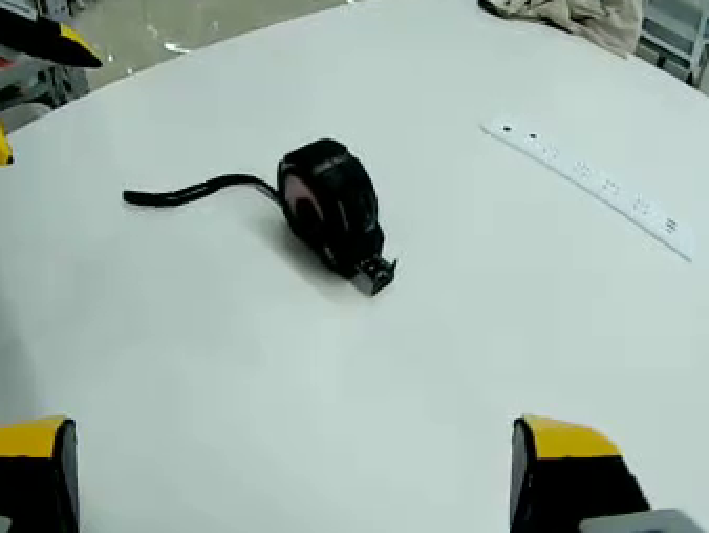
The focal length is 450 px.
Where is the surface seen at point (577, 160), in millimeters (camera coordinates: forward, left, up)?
(469, -268, 116)

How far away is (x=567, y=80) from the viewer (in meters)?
0.62

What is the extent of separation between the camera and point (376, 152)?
45.5 cm

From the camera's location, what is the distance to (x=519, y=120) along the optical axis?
0.52 meters

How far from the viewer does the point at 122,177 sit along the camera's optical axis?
41.5 centimetres

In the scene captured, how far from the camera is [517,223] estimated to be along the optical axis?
0.40 meters

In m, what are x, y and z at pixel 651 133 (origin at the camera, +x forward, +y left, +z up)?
(0.537, -0.453, 0.180)

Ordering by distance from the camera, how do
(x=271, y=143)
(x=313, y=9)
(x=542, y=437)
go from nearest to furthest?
(x=542, y=437), (x=271, y=143), (x=313, y=9)

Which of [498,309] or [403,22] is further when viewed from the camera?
[403,22]

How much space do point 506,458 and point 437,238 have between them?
194 millimetres

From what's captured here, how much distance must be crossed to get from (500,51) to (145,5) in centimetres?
363.7

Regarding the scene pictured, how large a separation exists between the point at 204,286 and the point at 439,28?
25.95 inches

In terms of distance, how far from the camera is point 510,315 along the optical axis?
0.33 meters

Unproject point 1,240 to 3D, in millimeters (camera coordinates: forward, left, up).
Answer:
(348, 357, 17)

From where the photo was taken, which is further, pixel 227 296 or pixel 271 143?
pixel 271 143

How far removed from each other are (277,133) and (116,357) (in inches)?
11.82

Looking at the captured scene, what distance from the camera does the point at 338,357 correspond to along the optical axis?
30.2 cm

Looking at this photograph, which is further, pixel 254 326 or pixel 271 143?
pixel 271 143

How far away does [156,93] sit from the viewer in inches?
21.06

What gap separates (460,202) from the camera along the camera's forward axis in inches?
16.14

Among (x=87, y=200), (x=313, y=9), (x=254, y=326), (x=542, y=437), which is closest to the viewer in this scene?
(x=542, y=437)

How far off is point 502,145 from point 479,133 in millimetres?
33

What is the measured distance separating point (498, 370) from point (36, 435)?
0.28 meters
